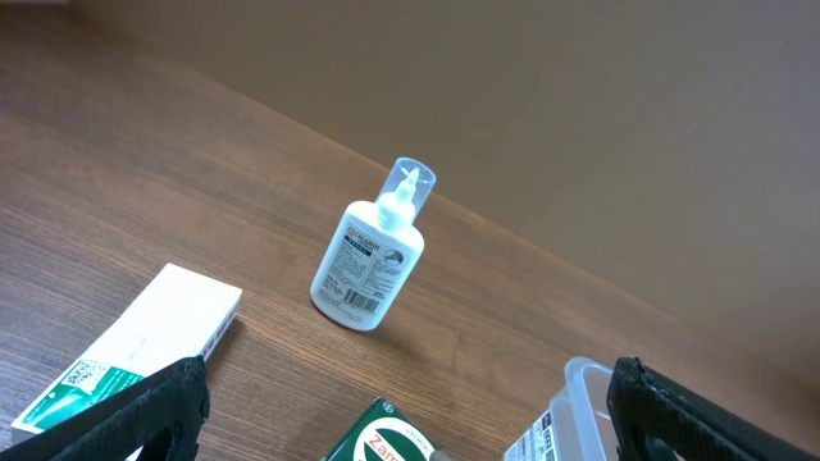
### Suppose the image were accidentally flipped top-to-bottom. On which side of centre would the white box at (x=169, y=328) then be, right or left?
Left.

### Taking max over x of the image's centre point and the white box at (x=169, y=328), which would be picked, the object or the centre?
The centre.

